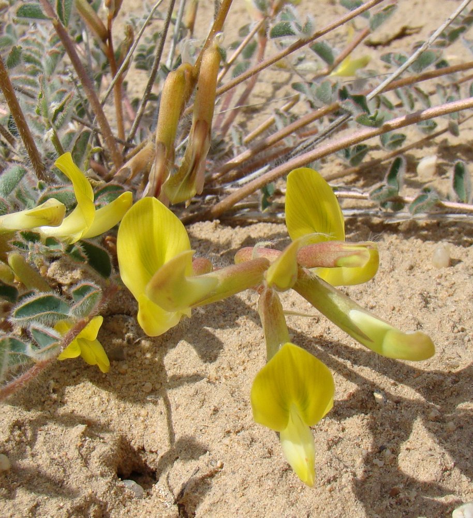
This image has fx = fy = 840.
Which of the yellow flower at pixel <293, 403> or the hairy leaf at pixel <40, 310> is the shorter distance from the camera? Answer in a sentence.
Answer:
I'd say the yellow flower.
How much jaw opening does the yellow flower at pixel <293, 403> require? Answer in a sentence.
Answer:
I'd estimate 1.2 cm.
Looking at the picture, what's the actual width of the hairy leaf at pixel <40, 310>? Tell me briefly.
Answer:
Something like 0.5 cm.
